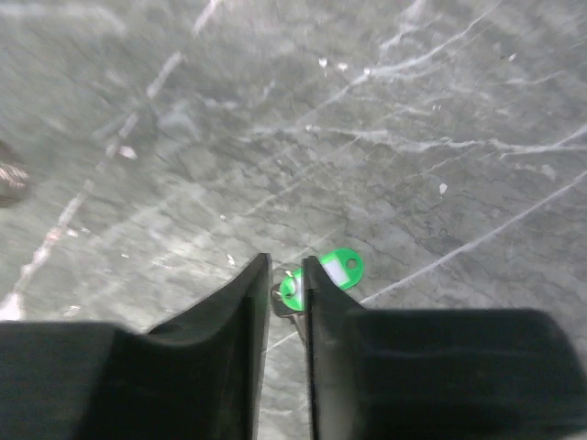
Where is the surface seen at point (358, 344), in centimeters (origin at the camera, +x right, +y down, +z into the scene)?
(0.5, 1.2, 3.3)

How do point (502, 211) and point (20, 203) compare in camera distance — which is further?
point (20, 203)

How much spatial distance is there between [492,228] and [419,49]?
10.2cm

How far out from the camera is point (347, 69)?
7.59 inches

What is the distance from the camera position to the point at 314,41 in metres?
0.193

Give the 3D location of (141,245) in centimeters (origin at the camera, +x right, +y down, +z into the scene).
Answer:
(-9.3, 1.6, 21.0)

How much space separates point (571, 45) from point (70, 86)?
27.4cm

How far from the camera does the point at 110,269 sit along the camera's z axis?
21.3 cm

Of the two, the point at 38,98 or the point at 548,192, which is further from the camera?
the point at 38,98

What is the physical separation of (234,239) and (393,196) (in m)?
0.091

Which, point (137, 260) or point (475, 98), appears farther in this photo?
point (137, 260)

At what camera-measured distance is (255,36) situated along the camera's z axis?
0.644ft

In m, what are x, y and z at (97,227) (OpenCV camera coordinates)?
(-0.120, 0.006, 0.212)

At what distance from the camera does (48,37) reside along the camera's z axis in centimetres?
20.8

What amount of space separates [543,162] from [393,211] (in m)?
0.081

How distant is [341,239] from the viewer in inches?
7.83

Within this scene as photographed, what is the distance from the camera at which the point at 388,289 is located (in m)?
0.198

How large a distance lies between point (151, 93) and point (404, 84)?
0.140 meters

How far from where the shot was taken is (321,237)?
0.655 feet

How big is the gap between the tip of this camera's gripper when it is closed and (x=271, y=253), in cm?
5.5

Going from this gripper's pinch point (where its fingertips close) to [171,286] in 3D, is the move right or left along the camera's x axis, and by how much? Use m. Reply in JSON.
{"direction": "left", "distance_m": 0.072}

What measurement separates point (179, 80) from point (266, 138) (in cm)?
6.0

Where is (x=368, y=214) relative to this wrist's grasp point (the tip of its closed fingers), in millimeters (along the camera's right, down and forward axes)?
(40, -18, 47)

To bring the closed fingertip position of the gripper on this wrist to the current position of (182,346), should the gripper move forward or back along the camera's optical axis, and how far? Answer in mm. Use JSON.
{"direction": "back", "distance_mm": 107}

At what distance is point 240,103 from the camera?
0.654 feet
